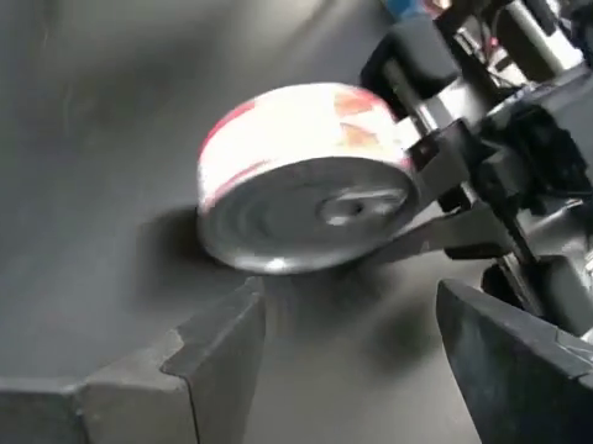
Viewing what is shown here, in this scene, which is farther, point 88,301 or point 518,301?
point 518,301

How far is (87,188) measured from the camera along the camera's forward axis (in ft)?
0.50

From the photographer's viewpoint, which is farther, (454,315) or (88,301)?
(88,301)

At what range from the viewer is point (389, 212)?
16.7 centimetres

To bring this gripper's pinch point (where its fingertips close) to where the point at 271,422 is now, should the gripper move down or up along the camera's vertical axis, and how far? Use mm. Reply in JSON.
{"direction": "down", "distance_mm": 56}

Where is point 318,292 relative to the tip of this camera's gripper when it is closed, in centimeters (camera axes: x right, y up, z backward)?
(-0.5, -1.4, -8.6)

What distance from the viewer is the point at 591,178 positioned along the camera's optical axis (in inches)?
5.91

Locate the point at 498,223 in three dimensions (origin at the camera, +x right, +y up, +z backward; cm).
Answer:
(9.8, -0.1, -18.9)

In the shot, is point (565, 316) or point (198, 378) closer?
point (198, 378)

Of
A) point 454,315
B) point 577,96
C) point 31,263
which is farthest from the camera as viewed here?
point 577,96

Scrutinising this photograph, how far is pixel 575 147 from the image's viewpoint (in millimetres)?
151

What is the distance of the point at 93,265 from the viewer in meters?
0.14

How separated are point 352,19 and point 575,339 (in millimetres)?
370

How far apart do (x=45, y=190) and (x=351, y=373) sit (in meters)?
0.14

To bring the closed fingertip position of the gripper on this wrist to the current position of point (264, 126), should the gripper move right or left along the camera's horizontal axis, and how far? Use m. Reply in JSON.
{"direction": "left", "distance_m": 0.026}

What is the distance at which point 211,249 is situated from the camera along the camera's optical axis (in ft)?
0.51

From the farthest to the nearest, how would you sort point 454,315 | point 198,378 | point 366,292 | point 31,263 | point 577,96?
point 366,292, point 577,96, point 31,263, point 454,315, point 198,378

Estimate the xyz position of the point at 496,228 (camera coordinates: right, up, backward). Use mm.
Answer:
(97, -3, -190)

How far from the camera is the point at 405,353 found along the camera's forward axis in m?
0.21

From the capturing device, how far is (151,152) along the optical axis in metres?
0.18

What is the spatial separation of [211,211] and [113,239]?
4.2cm

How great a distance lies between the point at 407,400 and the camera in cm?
19.6

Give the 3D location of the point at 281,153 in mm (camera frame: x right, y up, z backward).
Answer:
(-5, 21, -122)

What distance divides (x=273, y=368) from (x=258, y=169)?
85 mm

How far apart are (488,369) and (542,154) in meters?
0.14

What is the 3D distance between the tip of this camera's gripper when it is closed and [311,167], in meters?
0.04
